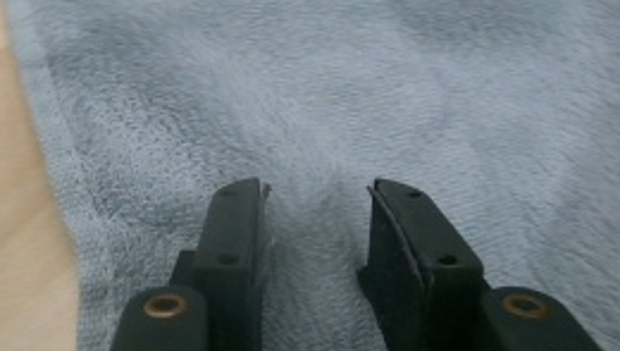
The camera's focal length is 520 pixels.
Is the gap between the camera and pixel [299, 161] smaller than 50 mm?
Nope.

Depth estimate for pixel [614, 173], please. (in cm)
The depth is 14.2 cm.

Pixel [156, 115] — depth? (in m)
I'd estimate 0.112 m.

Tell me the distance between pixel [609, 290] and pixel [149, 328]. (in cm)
It's about 10.3 cm.

